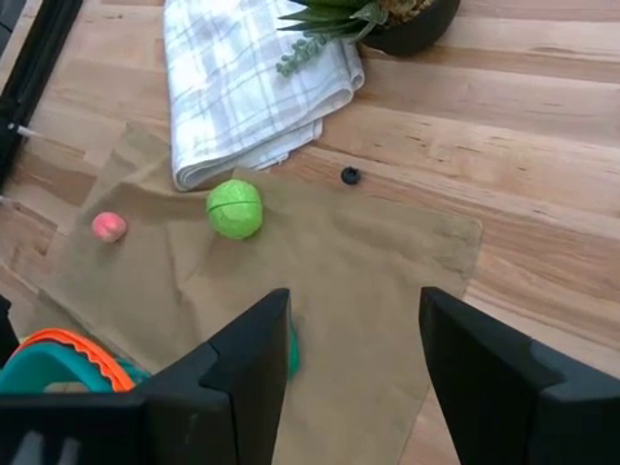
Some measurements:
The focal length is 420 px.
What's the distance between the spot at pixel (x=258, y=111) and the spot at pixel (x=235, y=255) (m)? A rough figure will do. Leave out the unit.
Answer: 0.13
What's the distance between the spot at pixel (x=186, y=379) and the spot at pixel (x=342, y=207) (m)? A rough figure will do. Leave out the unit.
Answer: 0.29
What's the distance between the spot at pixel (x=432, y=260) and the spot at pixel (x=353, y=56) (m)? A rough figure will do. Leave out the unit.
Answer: 0.19
